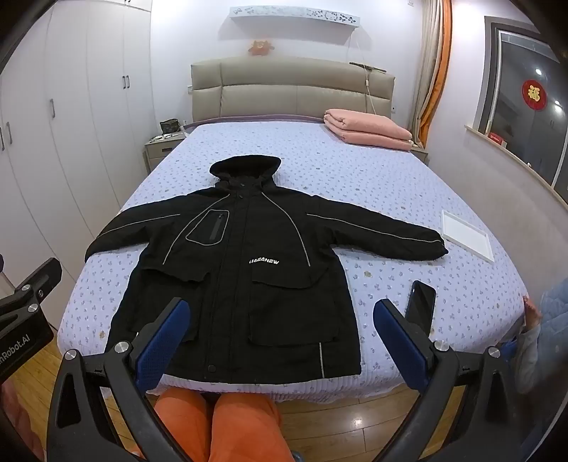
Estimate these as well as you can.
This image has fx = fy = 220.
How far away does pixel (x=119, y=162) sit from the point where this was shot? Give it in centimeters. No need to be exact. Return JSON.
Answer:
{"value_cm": 136}
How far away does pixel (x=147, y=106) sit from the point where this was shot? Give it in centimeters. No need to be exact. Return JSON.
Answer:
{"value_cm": 160}
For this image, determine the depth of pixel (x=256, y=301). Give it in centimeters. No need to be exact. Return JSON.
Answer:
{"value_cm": 45}
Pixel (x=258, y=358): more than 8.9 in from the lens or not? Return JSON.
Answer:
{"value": true}
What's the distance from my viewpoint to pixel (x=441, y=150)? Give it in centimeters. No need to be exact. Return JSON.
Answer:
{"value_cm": 181}
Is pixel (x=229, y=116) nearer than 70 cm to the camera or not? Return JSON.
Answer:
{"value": false}
